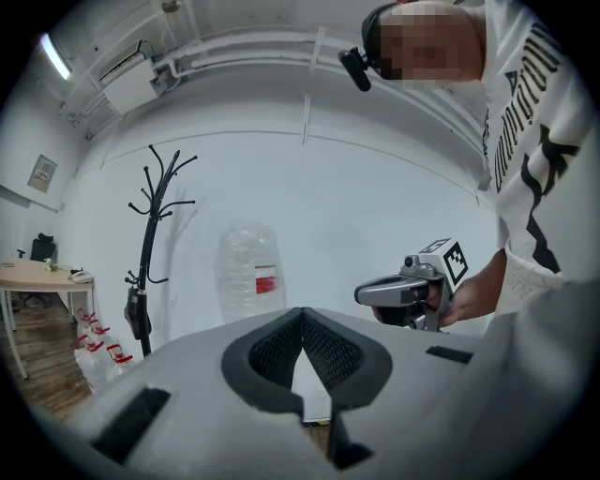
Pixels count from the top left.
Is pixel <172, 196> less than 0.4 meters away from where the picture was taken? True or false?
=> false
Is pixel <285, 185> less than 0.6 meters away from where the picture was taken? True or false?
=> false
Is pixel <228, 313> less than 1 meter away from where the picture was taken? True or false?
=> true
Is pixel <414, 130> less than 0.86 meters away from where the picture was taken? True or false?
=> false
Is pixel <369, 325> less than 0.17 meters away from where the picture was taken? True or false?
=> true
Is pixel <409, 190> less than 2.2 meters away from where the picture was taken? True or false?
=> true
